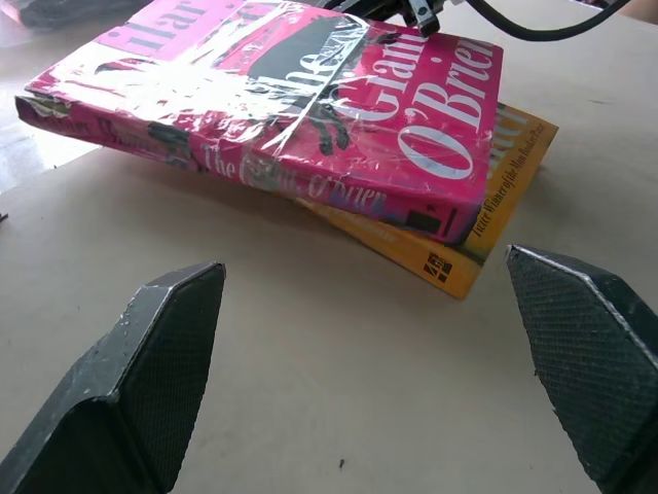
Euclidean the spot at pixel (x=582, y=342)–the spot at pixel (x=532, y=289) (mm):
20
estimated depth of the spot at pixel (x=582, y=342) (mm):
72
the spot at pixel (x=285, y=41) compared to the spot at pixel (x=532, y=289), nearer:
spot at pixel (x=532, y=289)
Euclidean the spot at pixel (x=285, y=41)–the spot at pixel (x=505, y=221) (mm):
164
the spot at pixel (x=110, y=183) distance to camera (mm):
226
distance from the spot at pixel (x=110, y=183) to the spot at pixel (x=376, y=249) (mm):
152
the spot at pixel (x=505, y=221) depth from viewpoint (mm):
216
